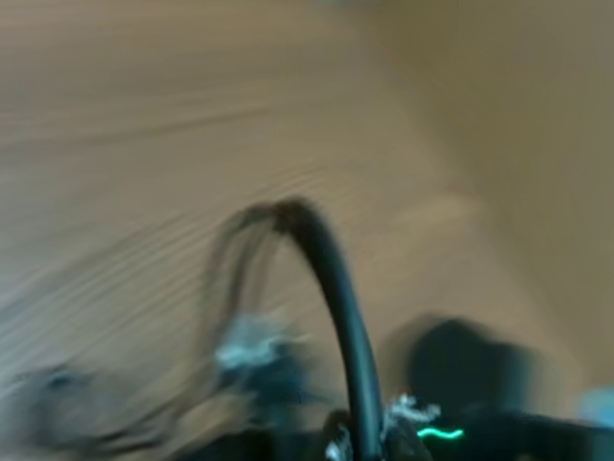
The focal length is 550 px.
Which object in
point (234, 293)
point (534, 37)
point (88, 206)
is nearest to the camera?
point (88, 206)

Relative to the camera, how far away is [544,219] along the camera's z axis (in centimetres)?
86.1

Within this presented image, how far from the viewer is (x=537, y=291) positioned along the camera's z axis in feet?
2.880

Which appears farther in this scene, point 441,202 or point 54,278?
point 441,202

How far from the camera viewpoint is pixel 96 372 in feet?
1.355

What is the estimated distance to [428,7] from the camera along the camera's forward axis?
89.1 cm

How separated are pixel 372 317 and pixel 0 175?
372mm

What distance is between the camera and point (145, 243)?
0.483m

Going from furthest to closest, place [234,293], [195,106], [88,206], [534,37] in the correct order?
1. [534,37]
2. [195,106]
3. [234,293]
4. [88,206]

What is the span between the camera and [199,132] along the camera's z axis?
0.574m

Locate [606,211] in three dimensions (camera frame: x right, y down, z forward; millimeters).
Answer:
(463, -31, 794)

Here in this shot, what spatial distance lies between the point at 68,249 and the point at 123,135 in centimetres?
12.6

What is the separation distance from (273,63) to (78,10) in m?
0.229

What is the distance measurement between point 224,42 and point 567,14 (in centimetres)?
49.5

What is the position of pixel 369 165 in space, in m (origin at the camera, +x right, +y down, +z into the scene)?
(0.085, -0.086, 0.730)

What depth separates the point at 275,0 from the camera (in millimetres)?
754

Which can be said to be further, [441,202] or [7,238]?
[441,202]

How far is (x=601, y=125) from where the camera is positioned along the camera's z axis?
77.0cm

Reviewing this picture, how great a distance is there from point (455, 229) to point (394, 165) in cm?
13.6

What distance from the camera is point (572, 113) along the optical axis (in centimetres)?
79.1

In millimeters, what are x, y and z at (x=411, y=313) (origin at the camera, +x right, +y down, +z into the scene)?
(127, 101, 653)

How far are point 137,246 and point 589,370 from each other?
77.6 centimetres

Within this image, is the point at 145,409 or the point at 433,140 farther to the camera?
the point at 433,140
